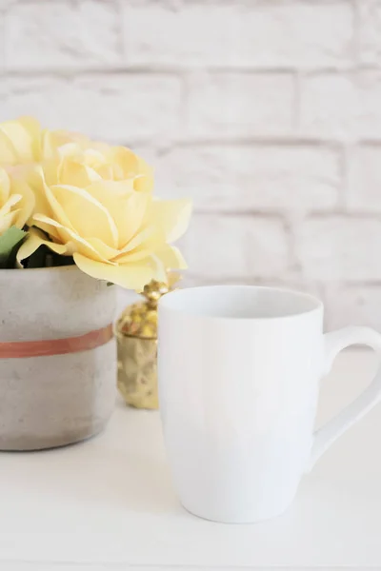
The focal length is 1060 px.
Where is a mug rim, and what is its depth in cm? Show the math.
Pixel: (246, 287)
Endpoints: (160, 301), (322, 303)
Size in the image = sqrt((322 - 160)^2 + (303 - 301)^2) = 162 px
Physical size ≈ 8.6 cm
Depth = focal length * physical size / size in the image = 1060 * 8.6 / 162 = 56.3 cm
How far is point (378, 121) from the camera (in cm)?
84.3
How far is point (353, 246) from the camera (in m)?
0.859
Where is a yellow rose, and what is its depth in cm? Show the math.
Pixel: (107, 221)
Endpoints: (34, 190), (183, 261)
Size in the image = sqrt((183 - 34)^2 + (261 - 190)^2) = 165 px
Physical size ≈ 9.3 cm
Depth = focal length * physical size / size in the image = 1060 * 9.3 / 165 = 59.7 cm
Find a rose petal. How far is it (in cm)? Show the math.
Pixel: (116, 272)
Endpoints: (75, 263), (150, 279)
Size in the image = sqrt((150 - 75)^2 + (279 - 263)^2) = 77 px
Physical size ≈ 4.3 cm
Depth = focal length * physical size / size in the image = 1060 * 4.3 / 77 = 59.2 cm
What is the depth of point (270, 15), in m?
0.828
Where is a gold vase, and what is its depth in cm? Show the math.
Pixel: (140, 346)
Endpoints: (132, 405), (152, 280)
Size in the image = sqrt((152 - 132)^2 + (405 - 280)^2) = 127 px
Physical size ≈ 8.4 cm
Depth = focal length * physical size / size in the image = 1060 * 8.4 / 127 = 70.1 cm
